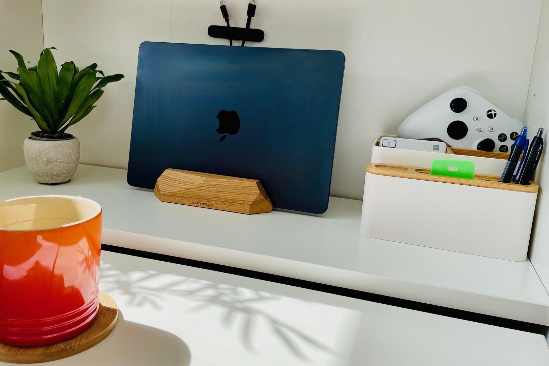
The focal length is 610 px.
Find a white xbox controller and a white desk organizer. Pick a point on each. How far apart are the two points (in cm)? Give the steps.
White xbox controller: at (463, 122), depth ≈ 79.8 cm
White desk organizer: at (448, 211), depth ≈ 70.8 cm
Gap in the image plane ≈ 12.3 cm
Depth gap = 79.8 - 70.8 = 9.0 cm
Total distance = √(gap in the image plane² + depth gap²) = √(12.3² + 9.0²) = 15.2 cm
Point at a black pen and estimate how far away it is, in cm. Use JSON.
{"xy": [532, 158], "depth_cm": 68.2}
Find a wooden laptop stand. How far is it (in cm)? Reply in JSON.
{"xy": [211, 191], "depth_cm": 83.4}
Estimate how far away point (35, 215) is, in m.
0.529
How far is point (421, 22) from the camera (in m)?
0.838
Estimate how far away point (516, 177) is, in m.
0.709
